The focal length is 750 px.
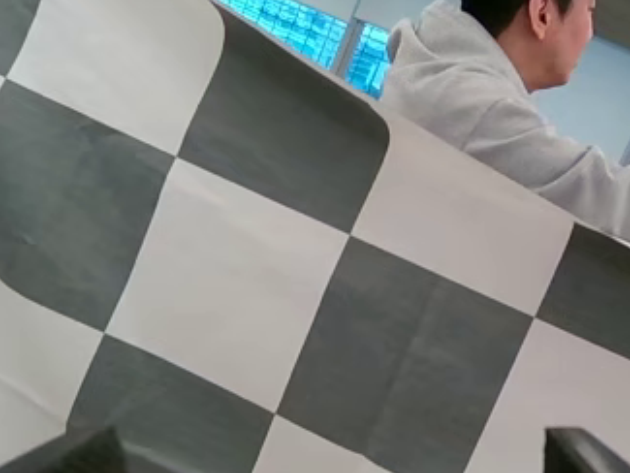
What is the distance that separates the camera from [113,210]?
61.6 cm

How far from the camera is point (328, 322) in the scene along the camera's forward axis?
571mm

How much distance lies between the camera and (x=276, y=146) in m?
0.574

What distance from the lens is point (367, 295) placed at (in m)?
0.559

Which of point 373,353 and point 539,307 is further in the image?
point 373,353

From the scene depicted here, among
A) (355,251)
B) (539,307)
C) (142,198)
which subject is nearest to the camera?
(539,307)

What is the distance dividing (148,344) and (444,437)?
0.816ft

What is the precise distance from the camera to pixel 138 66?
0.597 meters

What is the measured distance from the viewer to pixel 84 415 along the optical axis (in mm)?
642

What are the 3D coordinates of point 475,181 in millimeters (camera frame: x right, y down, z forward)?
(115, -39, 528)

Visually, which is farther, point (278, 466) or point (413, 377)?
point (278, 466)

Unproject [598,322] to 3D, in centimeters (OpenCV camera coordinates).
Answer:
(20.0, 6.1, 51.1)

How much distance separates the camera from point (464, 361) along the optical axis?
0.536 metres

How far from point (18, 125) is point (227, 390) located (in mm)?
265

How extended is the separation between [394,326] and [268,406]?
0.123 metres

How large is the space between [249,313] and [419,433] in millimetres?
160

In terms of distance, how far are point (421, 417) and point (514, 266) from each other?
13.2 cm

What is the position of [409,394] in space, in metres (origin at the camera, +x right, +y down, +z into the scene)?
(0.071, 0.117, 0.552)

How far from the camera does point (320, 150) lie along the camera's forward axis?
56.4 centimetres

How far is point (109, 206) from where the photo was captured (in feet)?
2.020

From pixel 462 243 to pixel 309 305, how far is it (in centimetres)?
12.7

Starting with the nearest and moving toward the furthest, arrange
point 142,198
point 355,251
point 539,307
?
point 539,307 < point 355,251 < point 142,198

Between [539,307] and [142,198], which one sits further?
[142,198]
